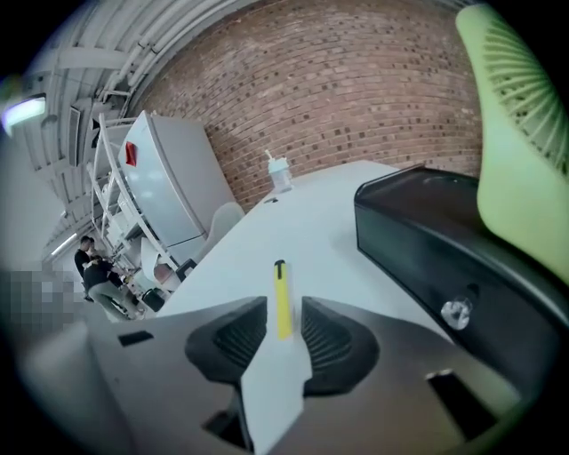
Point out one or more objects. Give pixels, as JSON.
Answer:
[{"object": "utility knife", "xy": [281, 297]}]

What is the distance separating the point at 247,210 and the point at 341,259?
123.1 cm

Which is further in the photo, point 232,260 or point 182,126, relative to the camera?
point 182,126

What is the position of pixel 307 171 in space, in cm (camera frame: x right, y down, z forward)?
(17.3, -46.8, 101.3)

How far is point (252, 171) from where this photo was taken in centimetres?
108.2

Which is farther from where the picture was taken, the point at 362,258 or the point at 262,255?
the point at 262,255

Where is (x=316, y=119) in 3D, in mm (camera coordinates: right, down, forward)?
(227, -803, 797)

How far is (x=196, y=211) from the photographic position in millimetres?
735

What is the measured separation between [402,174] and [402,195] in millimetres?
50

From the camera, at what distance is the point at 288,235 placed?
259 millimetres

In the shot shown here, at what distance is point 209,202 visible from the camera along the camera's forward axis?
84.8 cm

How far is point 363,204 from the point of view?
0.387 ft

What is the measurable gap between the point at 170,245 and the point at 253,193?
2.706ft

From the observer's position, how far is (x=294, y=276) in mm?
163

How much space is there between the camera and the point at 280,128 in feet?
2.853

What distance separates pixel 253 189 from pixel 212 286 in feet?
3.562

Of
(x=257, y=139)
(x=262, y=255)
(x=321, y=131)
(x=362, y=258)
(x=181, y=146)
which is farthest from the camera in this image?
(x=257, y=139)

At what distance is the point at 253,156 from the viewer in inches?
39.87
